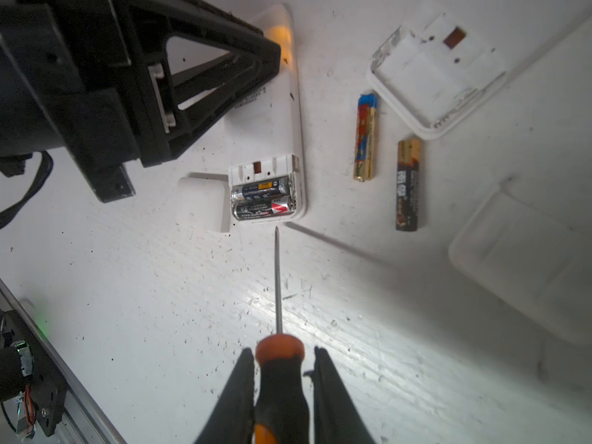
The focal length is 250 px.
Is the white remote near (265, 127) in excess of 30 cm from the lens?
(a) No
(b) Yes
a
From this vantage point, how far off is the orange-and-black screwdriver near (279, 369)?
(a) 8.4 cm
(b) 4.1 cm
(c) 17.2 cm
a
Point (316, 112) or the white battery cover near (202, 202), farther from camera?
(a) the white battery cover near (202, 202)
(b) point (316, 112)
a
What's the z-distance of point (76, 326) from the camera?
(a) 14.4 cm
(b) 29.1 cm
b
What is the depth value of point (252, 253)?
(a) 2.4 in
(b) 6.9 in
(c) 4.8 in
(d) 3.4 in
b
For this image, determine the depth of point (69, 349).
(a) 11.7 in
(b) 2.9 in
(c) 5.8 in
a
